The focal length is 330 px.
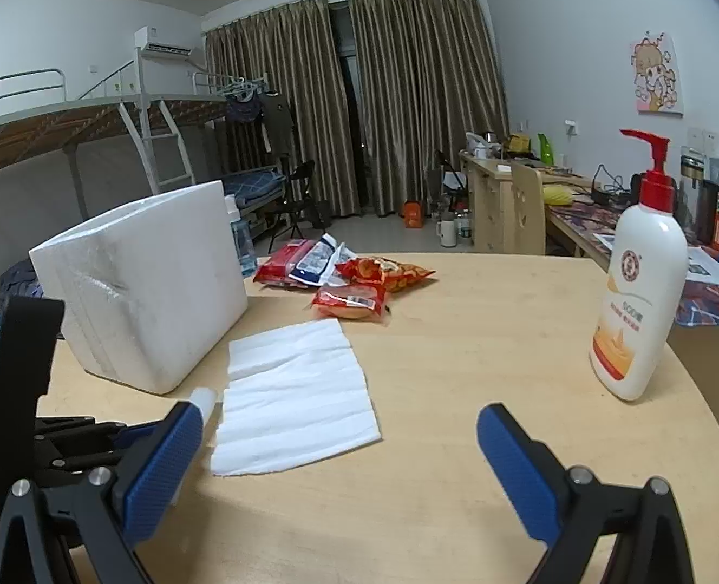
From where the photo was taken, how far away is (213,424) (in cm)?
22.2

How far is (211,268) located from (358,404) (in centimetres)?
20.1

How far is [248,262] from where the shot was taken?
1.609 ft

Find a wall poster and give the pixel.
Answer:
[658, 73]

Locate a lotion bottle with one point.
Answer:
(636, 287)

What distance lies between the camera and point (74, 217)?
1832 mm

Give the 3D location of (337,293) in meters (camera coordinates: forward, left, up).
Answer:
(0.344, 0.023, -0.002)

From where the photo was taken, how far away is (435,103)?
2967mm

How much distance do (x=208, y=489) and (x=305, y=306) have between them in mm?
240

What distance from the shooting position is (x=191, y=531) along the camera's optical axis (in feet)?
0.46

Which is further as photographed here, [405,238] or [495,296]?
[405,238]

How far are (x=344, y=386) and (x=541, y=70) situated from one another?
8.249 feet

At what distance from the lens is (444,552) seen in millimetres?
128

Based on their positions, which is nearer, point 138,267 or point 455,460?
point 455,460

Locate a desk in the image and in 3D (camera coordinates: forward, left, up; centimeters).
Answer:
[490,195], at (161.7, -69.9, 51.4)

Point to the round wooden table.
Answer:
[447, 482]

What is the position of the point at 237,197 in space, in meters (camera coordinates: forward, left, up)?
(2.911, 1.136, 0.904)

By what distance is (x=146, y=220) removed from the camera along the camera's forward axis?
0.736ft

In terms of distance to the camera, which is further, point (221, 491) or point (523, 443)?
point (221, 491)

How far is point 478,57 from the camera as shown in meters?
2.62

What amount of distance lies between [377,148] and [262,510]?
355.7 cm

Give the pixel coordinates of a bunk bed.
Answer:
(41,125)
